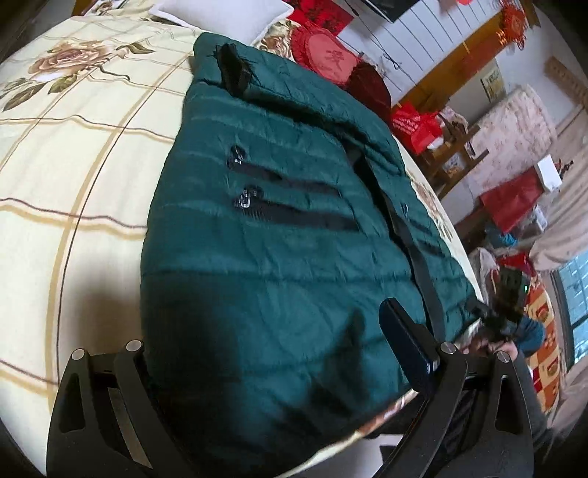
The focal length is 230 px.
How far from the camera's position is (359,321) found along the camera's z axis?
0.147 metres

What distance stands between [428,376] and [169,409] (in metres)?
0.109

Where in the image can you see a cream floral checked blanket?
[74,166]

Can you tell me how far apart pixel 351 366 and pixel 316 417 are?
0.137ft

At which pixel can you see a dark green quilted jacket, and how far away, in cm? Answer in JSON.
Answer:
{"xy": [279, 235], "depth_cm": 15.6}

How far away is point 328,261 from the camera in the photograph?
0.165 meters

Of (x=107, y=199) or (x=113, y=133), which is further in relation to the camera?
(x=113, y=133)

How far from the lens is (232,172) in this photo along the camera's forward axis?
0.166 meters

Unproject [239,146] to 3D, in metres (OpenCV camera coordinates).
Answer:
(-0.045, -0.083, 0.184)

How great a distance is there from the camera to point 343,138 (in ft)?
1.002

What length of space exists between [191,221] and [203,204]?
0.016 metres

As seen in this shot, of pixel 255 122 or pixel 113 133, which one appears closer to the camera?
pixel 113 133

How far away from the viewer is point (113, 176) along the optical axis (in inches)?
5.05

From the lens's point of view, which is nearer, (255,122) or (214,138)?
(214,138)

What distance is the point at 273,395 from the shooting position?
95mm

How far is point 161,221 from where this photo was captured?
4.67 inches

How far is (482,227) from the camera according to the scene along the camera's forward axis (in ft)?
4.628

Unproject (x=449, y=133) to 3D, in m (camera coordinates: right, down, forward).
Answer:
(1.045, -0.708, 1.105)

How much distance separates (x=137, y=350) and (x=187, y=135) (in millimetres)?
162
